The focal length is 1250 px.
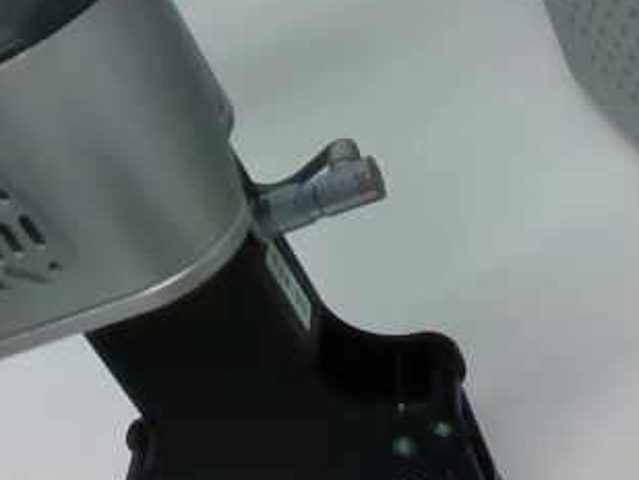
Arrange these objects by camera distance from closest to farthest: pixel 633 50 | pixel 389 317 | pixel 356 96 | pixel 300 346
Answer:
pixel 300 346, pixel 633 50, pixel 389 317, pixel 356 96

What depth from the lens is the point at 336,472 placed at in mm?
259

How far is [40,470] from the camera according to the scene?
1.420 feet

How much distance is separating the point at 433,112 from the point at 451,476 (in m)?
0.245

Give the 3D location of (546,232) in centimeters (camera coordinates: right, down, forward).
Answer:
(7.4, -0.3, 41.6)

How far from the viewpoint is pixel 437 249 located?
432mm

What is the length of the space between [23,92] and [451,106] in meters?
0.343

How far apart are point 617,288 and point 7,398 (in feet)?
0.747

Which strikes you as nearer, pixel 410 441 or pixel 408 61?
pixel 410 441

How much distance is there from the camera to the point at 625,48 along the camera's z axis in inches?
14.56

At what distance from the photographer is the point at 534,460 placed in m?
0.353

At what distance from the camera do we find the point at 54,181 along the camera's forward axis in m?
0.168

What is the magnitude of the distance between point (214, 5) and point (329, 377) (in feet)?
1.398

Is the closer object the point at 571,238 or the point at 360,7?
the point at 571,238

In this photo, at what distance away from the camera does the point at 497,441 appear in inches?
14.28

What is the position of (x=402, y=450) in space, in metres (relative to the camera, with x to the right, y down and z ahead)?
(0.017, 0.042, 0.256)

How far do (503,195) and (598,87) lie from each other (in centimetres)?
4.8

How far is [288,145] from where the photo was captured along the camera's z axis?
1.694 feet

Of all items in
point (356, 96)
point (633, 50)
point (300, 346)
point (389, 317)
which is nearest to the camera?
point (300, 346)

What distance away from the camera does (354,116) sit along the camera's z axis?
1.679 feet

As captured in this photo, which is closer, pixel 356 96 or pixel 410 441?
pixel 410 441

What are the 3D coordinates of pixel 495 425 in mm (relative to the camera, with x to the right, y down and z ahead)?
(50, 53, 367)
